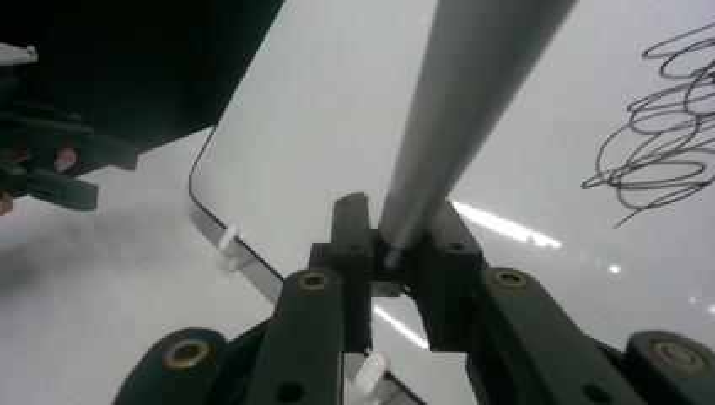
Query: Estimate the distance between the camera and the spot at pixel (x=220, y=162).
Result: 35.3 cm.
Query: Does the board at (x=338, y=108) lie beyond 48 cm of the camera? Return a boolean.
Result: False
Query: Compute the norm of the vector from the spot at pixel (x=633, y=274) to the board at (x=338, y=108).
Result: 21.1 cm.
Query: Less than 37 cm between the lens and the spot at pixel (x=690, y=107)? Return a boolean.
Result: True
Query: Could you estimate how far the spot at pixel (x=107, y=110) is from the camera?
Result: 54.6 cm.
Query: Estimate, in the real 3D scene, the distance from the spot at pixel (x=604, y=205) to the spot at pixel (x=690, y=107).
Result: 5.3 cm.
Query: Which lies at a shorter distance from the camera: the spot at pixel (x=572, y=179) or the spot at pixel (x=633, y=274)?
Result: The spot at pixel (x=633, y=274).
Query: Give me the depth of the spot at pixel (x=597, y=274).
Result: 15.7 cm.
